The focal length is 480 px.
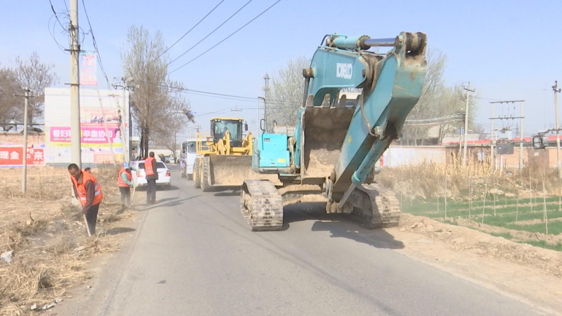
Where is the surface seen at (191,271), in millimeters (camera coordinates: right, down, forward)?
(-1326, 1692, 7170)

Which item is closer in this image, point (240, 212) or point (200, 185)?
point (240, 212)

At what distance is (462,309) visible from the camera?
5.27m

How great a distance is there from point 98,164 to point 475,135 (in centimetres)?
3779

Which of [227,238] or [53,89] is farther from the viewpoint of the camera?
[53,89]

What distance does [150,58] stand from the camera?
41.3 meters

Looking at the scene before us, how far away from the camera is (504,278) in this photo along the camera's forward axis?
6.60m

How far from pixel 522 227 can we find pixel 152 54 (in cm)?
3547

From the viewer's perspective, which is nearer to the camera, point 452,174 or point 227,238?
point 227,238

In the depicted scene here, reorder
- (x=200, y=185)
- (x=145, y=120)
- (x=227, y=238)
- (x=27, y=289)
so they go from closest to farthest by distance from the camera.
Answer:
(x=27, y=289), (x=227, y=238), (x=200, y=185), (x=145, y=120)

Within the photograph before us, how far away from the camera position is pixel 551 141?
39.9 meters

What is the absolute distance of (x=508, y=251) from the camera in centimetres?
806

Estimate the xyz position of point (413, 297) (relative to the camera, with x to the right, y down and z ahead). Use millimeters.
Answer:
(1596, 1674, 5741)

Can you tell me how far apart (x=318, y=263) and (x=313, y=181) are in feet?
10.4

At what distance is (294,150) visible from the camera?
35.5ft

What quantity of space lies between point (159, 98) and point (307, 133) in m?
34.0

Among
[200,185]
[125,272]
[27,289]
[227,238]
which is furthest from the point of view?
[200,185]

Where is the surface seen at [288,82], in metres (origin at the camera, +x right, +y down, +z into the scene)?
(0.61, -6.01, 38.85)

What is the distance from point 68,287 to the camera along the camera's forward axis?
655 cm

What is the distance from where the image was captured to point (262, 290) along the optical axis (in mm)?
6140

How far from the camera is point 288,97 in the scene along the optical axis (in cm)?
3891

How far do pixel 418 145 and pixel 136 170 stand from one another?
35638mm

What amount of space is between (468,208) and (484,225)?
4016 mm
